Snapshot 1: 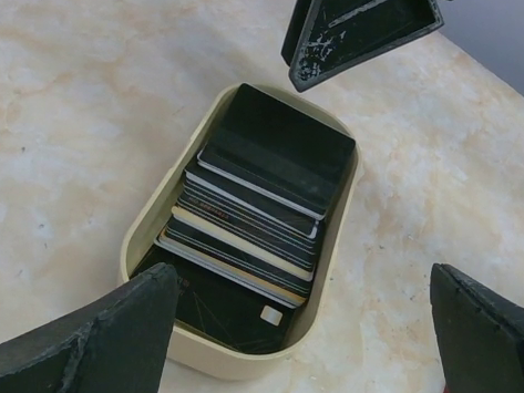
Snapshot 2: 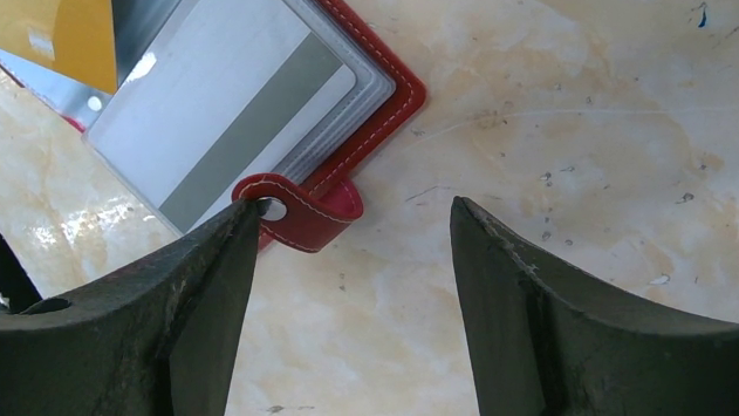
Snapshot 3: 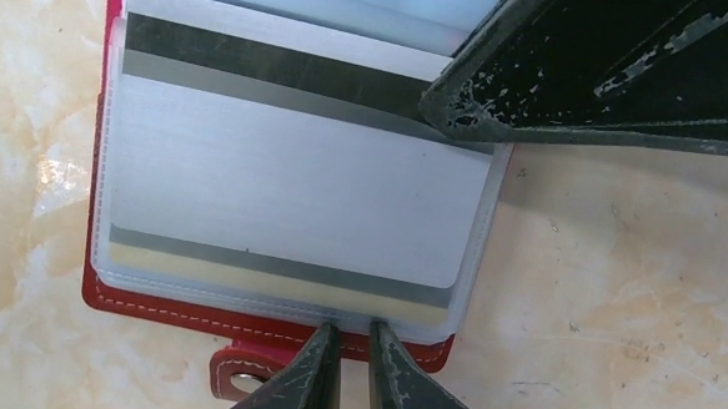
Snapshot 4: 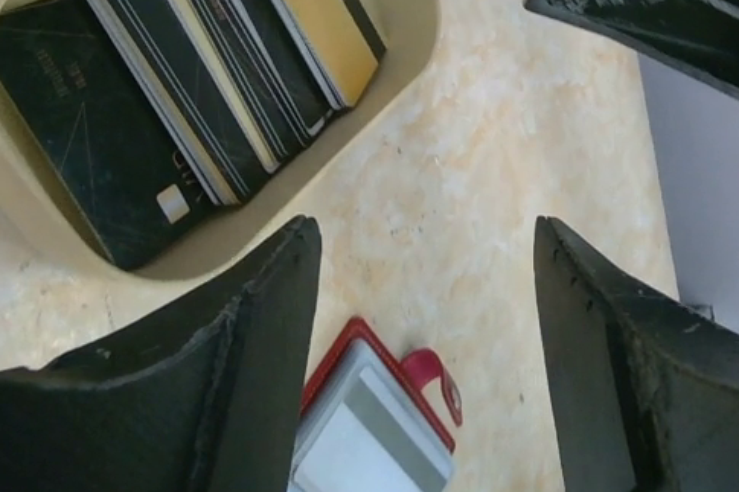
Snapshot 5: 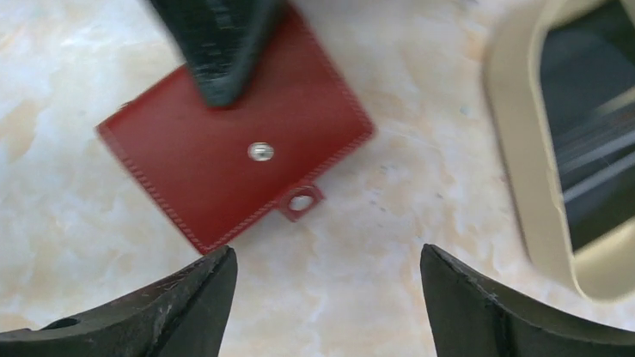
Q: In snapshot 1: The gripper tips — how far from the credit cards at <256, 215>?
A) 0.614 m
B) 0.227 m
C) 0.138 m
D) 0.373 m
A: C) 0.138 m
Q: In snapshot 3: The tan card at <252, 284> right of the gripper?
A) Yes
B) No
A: B) No
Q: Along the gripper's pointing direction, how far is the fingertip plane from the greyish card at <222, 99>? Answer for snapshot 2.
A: 0.029 m
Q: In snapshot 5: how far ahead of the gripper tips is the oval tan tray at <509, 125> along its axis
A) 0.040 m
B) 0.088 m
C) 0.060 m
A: B) 0.088 m
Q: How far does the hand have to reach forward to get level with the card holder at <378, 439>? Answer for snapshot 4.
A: 0.007 m
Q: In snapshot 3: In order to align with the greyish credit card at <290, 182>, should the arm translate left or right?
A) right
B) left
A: B) left
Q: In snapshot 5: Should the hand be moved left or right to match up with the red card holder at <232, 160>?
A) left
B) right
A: A) left
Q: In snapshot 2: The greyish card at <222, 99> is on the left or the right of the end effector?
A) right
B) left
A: B) left
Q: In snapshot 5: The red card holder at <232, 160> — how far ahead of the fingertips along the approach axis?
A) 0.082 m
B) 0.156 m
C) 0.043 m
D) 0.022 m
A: C) 0.043 m
